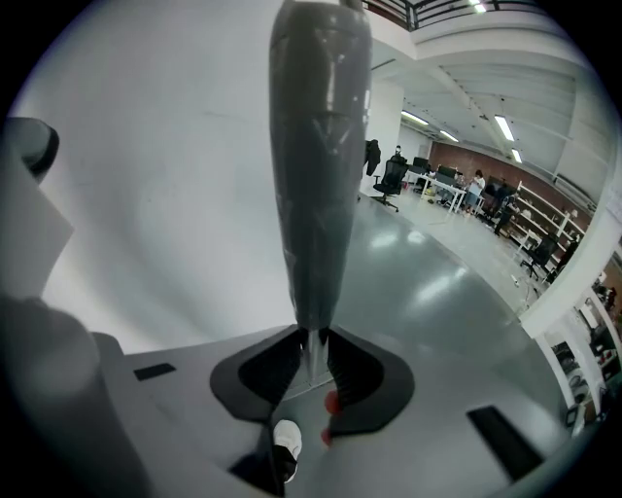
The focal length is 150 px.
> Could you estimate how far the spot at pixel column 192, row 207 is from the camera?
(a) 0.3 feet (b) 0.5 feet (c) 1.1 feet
b
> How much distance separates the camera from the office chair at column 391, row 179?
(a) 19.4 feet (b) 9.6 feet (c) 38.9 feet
b
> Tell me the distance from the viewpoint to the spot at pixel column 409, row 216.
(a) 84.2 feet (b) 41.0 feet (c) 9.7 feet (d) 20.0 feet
c
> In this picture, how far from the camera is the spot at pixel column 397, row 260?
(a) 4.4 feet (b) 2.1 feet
a
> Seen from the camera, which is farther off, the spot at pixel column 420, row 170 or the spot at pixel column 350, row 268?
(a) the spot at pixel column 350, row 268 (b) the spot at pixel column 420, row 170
b
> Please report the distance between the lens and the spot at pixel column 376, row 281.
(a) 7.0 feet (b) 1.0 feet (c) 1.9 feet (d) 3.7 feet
d
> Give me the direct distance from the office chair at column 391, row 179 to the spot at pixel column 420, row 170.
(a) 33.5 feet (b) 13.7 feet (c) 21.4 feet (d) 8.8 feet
d
